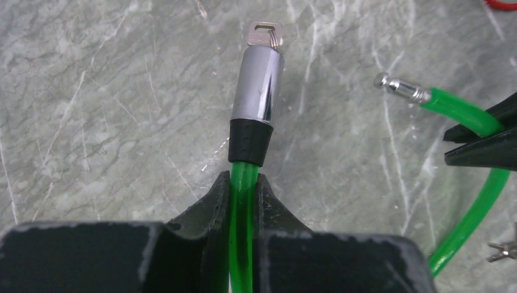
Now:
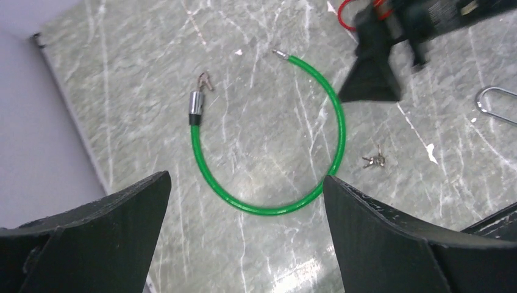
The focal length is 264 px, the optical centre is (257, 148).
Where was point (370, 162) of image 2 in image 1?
[503, 252]
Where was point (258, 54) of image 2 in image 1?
[315, 46]
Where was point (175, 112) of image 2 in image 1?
[151, 157]
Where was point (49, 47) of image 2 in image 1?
out of view
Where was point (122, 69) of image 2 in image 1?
[24, 61]
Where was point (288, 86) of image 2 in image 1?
[370, 115]
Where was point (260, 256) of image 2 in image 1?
out of view
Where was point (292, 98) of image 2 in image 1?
[378, 138]
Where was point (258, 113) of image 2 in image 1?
[313, 165]
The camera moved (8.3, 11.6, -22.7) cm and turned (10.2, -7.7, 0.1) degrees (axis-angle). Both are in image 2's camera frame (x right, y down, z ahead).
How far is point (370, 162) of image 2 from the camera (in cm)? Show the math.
Match in image 1: (503, 252)
Lens distortion: small
With the camera's turn undone = (503, 252) rotated by (-10.2, 7.7, -0.1) degrees = (613, 334)
Shift in x = 613 - 370 = 243 px
Pixels from centre = 613 - 257 = 356 px
Depth = (focal length × move right - pixels from centre × move ahead) / shift = (264 × 8.3 - 356 × (-22.7)) / 243 = (2191.2 - (-8081.2)) / 243 = 10272.4 / 243 = 42.3 cm
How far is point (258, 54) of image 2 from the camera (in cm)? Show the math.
Match in image 1: (315, 46)
Lens distortion: small
With the camera's turn undone = (315, 46) rotated by (-10.2, 7.7, -0.1) degrees = (349, 94)
Shift in x = 349 - 258 = 91 px
Pixels from centre = 349 - 257 = 92 px
Depth = (focal length × move right - pixels from centre × move ahead) / shift = (264 × 8.3 - 92 × (-22.7)) / 91 = (2191.2 - (-2088.4)) / 91 = 4279.6 / 91 = 47.0 cm
